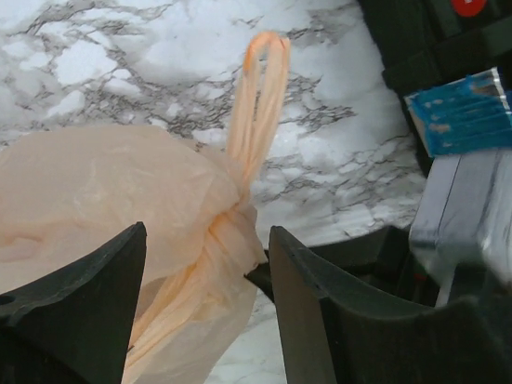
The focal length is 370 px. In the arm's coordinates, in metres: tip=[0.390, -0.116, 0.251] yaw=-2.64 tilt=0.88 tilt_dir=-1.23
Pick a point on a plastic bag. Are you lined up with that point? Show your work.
Plastic bag: pixel (14, 217)
Spot straight below the gripper: (191, 220)
Offset right in the image: about -0.111 m
Offset up in the image: about 0.001 m
Image right, in the arm's axes = (cos(yaw), sin(yaw)) = (cos(-2.64), sin(-2.64)) = (-0.877, -0.481)
Image up, in the arm's axes = (-sin(yaw), cos(yaw)) = (0.481, -0.877)
Move = offset right * image right + offset up * image up = -0.111 * (-0.877, -0.481) + 0.001 * (0.481, -0.877) = (0.098, 0.053) m
New position = tip + move = (0.390, -0.116) + (0.098, 0.053) = (0.488, -0.063) m
Distance to move = sqrt(0.098^2 + 0.053^2) = 0.111 m
Lined up (within 0.02 m)? 0.111 >= 0.02, so no
